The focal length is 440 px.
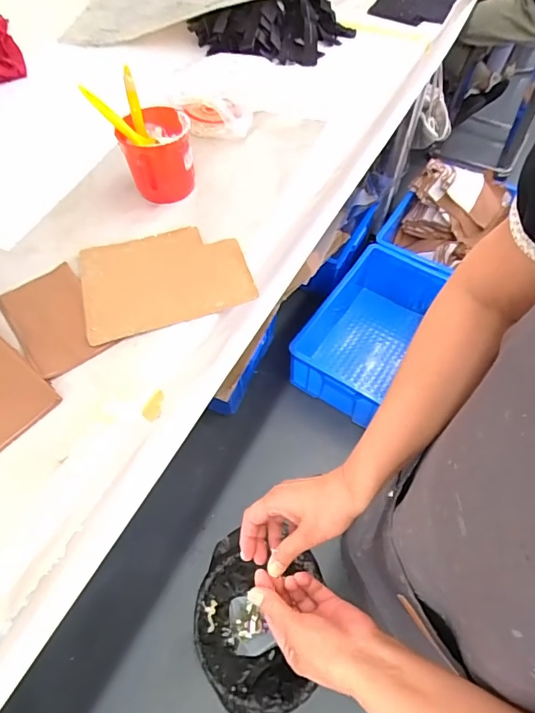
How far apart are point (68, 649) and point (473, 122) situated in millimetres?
2639

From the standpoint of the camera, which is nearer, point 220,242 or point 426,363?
point 426,363

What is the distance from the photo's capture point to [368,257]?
1533 mm

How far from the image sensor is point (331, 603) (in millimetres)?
417

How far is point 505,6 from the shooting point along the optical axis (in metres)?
1.515

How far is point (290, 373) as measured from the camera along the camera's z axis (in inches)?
56.00

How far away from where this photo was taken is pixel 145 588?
3.773 ft

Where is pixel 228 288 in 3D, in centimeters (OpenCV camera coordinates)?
(-5.7, -10.0, 64.7)

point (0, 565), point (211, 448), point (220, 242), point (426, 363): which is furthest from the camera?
point (211, 448)

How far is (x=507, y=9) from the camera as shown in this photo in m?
1.513

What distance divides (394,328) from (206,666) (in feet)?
3.858

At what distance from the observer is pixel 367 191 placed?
1.378m

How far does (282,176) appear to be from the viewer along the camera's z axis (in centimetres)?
79.4

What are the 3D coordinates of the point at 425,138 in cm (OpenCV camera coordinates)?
(57.9, -80.3, 162.3)

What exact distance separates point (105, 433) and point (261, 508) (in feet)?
0.720

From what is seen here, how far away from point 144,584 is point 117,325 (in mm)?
837

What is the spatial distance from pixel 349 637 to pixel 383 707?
2.01 inches

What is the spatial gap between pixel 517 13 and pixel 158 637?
2.236m

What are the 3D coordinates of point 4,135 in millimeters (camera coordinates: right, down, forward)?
(-630, -531, 1060)

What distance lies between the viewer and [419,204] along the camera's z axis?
5.374 feet

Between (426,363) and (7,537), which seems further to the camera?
(7,537)

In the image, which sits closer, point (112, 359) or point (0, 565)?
point (0, 565)

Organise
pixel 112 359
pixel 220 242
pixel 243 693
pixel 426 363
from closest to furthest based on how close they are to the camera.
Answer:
pixel 426 363, pixel 112 359, pixel 220 242, pixel 243 693
